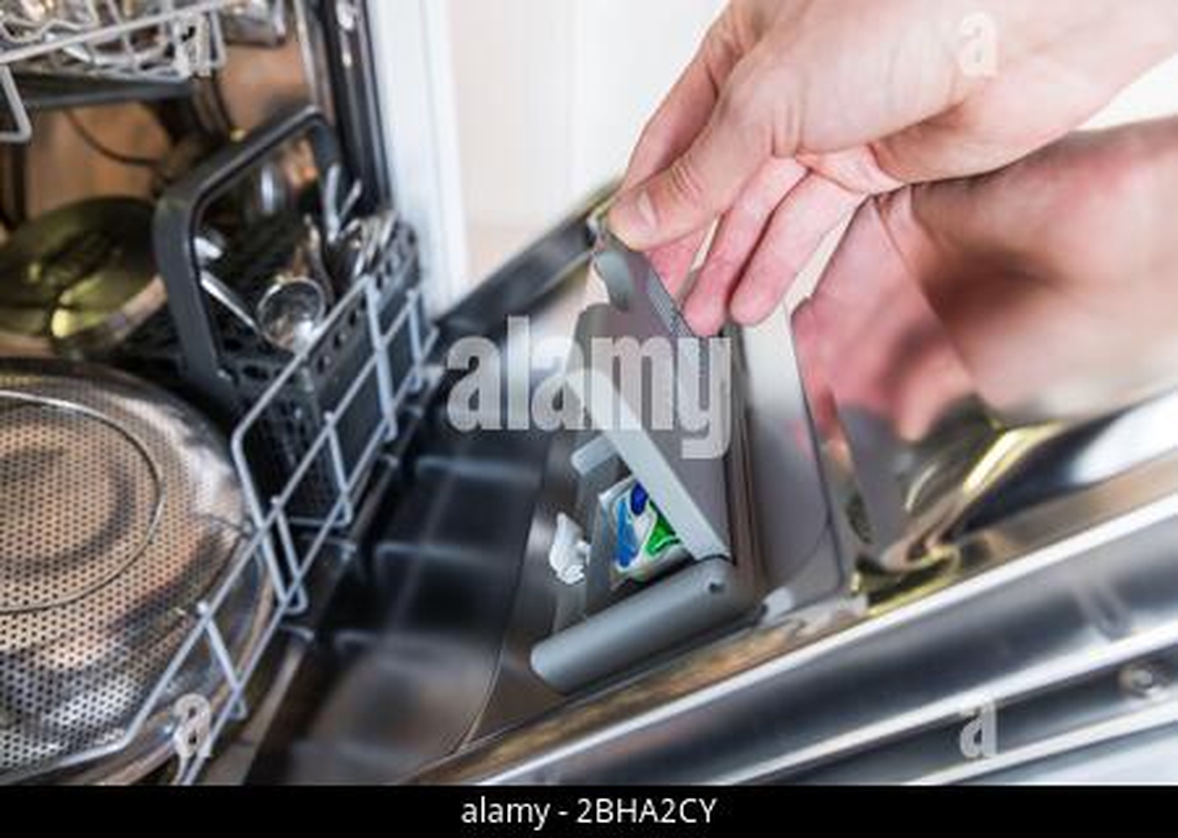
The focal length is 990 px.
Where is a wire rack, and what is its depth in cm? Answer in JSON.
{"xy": [278, 527], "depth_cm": 46.1}
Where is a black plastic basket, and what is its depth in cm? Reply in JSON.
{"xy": [247, 357], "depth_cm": 44.5}
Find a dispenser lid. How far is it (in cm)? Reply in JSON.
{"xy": [663, 396], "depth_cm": 30.3}
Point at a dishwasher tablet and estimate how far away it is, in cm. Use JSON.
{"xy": [642, 535], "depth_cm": 31.8}
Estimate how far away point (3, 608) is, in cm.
34.1
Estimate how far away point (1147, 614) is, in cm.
26.5
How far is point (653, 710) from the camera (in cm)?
30.0
